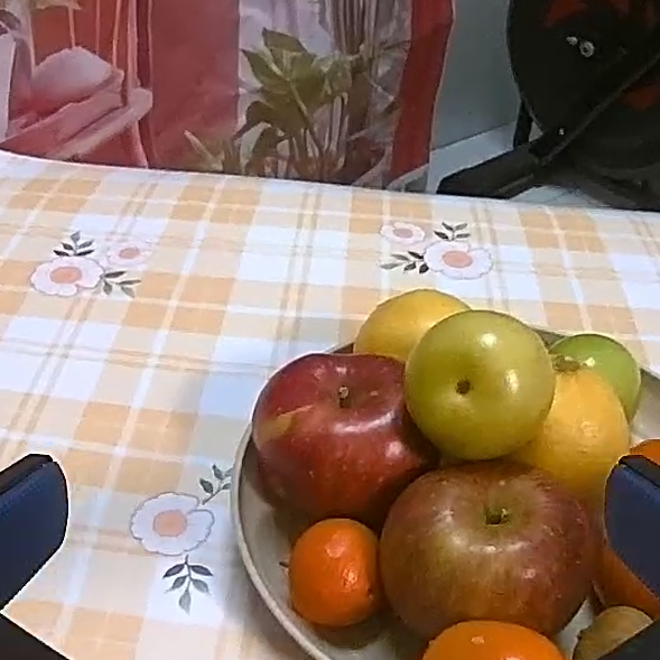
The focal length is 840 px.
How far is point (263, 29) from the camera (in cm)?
83.6
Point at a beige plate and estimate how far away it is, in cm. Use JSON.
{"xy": [252, 537], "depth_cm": 26.9}
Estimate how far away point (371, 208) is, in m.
0.512
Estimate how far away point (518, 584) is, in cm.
21.8
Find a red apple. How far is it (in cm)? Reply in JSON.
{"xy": [337, 434], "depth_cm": 26.5}
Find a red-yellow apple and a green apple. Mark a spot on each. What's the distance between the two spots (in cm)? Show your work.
Red-yellow apple: at (485, 549), depth ≈ 22.3 cm
Green apple: at (480, 382), depth ≈ 24.5 cm
Gap across the image ≈ 4.5 cm
Depth gap = 24.5 - 22.3 = 2.2 cm
Straight-line distance = √(gap across the image² + depth gap²) = √(4.5² + 2.2²) = 5.0 cm
